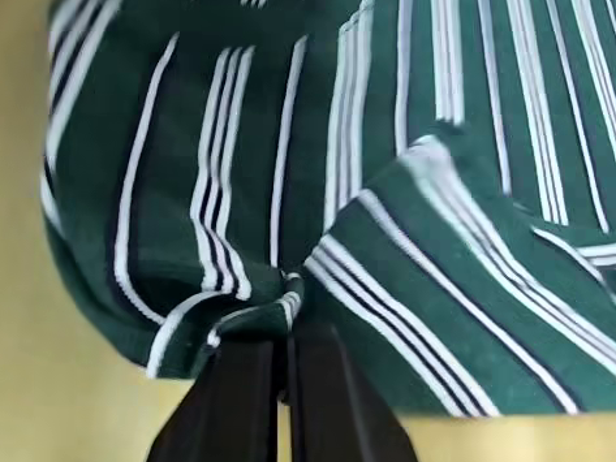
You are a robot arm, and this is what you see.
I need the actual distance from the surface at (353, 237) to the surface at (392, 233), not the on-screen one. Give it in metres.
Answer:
0.013 meters
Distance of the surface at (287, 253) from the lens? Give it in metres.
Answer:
0.123 meters
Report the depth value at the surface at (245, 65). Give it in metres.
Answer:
0.149 meters
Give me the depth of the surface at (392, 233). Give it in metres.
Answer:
0.132 meters
